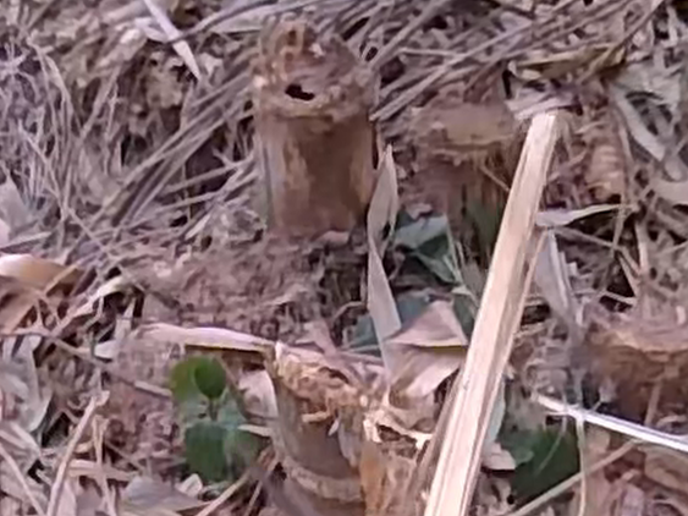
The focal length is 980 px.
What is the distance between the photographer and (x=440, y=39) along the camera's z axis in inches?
54.04

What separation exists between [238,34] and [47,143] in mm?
327

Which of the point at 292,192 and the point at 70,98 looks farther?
the point at 70,98

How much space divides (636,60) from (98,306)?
0.74m

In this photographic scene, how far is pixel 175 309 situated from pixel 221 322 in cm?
6.4

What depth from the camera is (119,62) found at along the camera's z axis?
4.909ft

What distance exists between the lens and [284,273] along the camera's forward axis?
1.05 metres

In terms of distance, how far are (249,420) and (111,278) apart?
38.9 cm

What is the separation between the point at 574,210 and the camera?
3.530ft

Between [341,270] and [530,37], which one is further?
[530,37]

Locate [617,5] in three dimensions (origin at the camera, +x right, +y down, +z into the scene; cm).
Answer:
(35.5, -32.6, 130.4)

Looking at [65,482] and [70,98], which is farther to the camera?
[70,98]

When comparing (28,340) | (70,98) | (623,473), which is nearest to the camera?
(623,473)

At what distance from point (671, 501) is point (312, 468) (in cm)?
33.4

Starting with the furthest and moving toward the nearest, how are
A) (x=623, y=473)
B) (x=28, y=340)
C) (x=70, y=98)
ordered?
(x=70, y=98) → (x=28, y=340) → (x=623, y=473)

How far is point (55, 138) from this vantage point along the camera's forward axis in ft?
4.81

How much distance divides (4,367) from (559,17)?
2.726 ft

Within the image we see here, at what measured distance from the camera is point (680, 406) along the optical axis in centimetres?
88.2

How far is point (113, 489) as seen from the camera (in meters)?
1.01

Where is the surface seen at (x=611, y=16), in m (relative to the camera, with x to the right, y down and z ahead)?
(0.344, -0.309, 1.290)

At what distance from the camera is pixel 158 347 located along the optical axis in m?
1.07

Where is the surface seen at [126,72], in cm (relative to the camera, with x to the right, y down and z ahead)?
(-32.4, -27.4, 148.0)

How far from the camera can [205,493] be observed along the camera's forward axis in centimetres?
99.0
